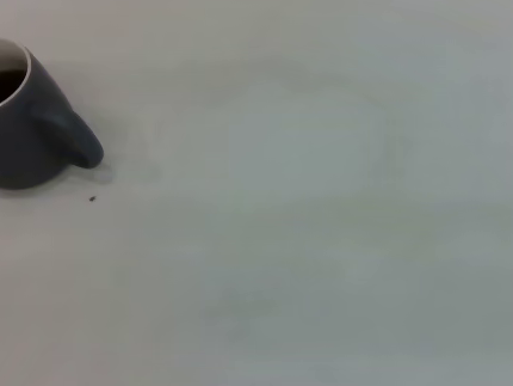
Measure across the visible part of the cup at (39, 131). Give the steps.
Physical size ≈ 9.4 cm
Edge pixels: (39, 63), (39, 184)
Size in the image = 184 - 63 = 121 px
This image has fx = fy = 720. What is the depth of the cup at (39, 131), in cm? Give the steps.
Depth = focal length × physical size / size in the image = 720 × 9.4 / 121 = 55.9 cm
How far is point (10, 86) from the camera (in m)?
0.574
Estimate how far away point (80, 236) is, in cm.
54.8
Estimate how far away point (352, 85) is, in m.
0.617
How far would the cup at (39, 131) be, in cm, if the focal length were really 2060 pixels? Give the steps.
Depth = focal length × physical size / size in the image = 2060 × 9.4 / 121 = 160.0 cm
